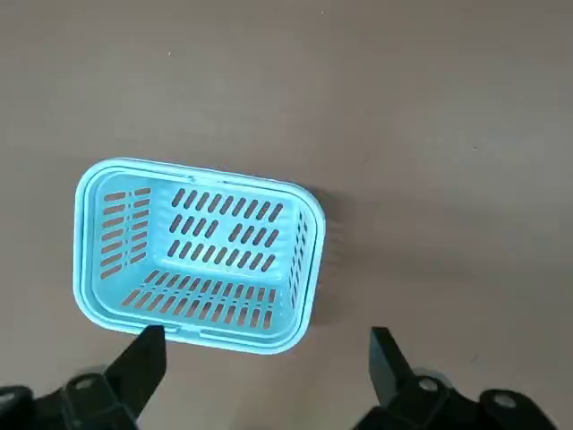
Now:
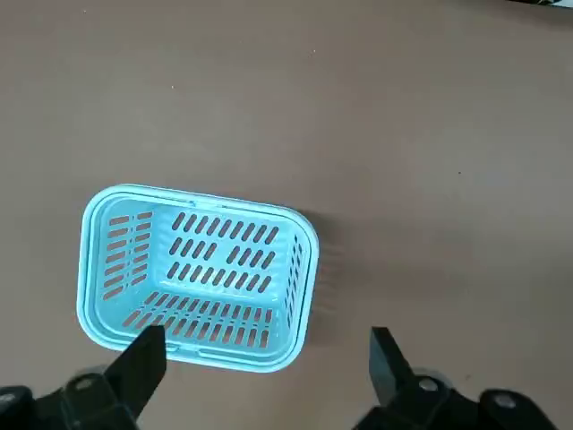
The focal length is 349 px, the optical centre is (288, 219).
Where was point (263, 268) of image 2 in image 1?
[266, 246]
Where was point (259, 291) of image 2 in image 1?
[262, 270]
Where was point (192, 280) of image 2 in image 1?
[193, 259]
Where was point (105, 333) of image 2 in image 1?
[103, 313]
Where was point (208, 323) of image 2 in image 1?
[209, 303]
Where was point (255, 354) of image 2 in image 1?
[258, 335]
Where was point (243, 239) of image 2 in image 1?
[245, 216]
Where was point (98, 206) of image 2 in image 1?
[91, 181]
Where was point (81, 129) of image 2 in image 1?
[73, 99]
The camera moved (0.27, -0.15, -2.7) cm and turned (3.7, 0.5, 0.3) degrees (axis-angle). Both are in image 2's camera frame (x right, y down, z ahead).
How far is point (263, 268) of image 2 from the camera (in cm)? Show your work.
Same point in image 1: (266, 246)
Lens distortion: small
Corrected for the turn = (266, 246) rotated by (-3.7, -0.5, -0.3) degrees = (263, 269)
Disparity in y = 269 − 268 = 1 px, too small to triangulate
Depth by eye ≈ 64.9 cm
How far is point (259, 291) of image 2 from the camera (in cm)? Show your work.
Same point in image 1: (262, 270)
Lens distortion: small
Corrected for the turn = (262, 270) rotated by (-3.7, -0.5, -0.3) degrees = (259, 293)
Disparity in y = 293 − 291 = 2 px, too small to triangulate
Depth by eye ≈ 65.6 cm
